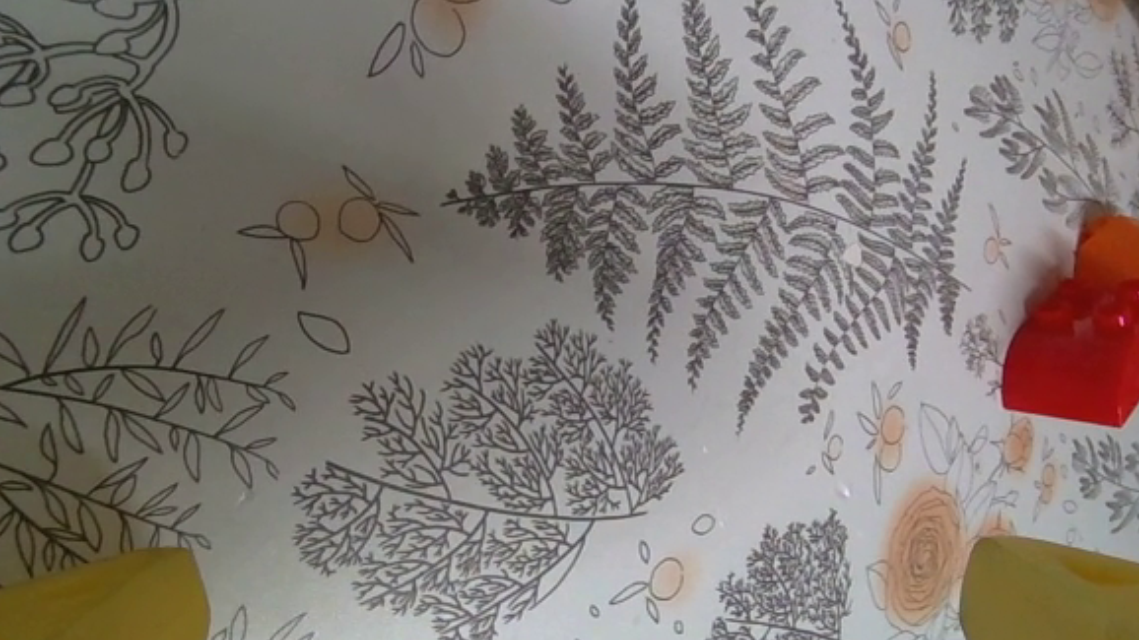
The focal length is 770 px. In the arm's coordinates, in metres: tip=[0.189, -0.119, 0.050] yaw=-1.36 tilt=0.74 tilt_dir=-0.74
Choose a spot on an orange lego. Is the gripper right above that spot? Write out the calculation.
Orange lego: pixel (1120, 247)
Where the gripper would land: (437, 499)
Error right in the image ≈ 0.244 m
Error up in the image ≈ 0.040 m
Image right, in the arm's axes = (cos(yaw), sin(yaw)) = (cos(-1.36), sin(-1.36)) = (0.209, -0.978)
Image up, in the arm's axes = (-sin(yaw), cos(yaw)) = (0.978, 0.209)
Move = error right × image right + error up × image up = 0.244 × (0.209, -0.978) + 0.040 × (0.978, 0.209) = (0.090, -0.230) m
Goal = tip + move = (0.189, -0.119) + (0.090, -0.230) = (0.279, -0.349) m
Length of the move = √(0.090² + (-0.230)²) = 0.247 m
Lined up (within 0.02 m)? 0.247 ≥ 0.02, so no
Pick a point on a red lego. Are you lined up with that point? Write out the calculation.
Red lego: pixel (1088, 353)
Where the gripper would land: (437, 499)
Error right in the image ≈ 0.193 m
Error up in the image ≈ 0.010 m
Image right, in the arm's axes = (cos(yaw), sin(yaw)) = (cos(-1.36), sin(-1.36)) = (0.209, -0.978)
Image up, in the arm's axes = (-sin(yaw), cos(yaw)) = (0.978, 0.209)
Move = error right × image right + error up × image up = 0.193 × (0.209, -0.978) + 0.010 × (0.978, 0.209) = (0.050, -0.187) m
Goal = tip + move = (0.189, -0.119) + (0.050, -0.187) = (0.239, -0.306) m
Length of the move = √(0.050² + (-0.187)²) = 0.194 m
Lined up (within 0.02 m)? 0.194 ≥ 0.02, so no
